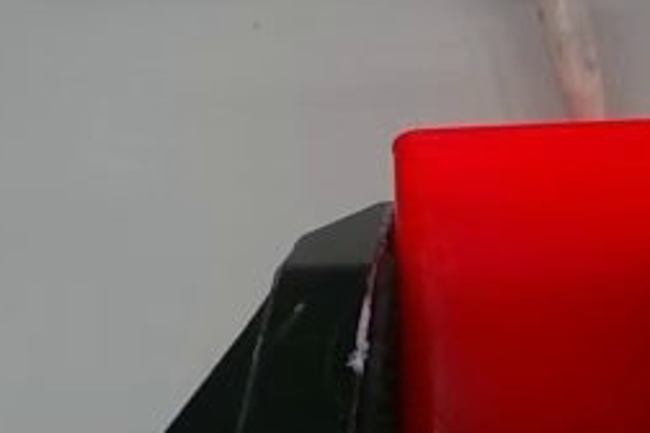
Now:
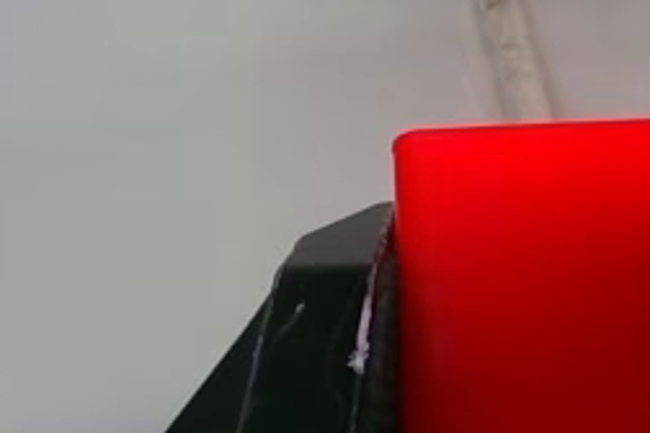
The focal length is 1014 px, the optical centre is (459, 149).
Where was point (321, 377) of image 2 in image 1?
on the gripper
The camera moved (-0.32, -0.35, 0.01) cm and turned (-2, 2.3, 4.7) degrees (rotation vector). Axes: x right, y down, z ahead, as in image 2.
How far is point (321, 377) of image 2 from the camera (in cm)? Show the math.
In image 1: it moves with the camera, so can't triangulate
Estimated depth ≈ 6.8 cm
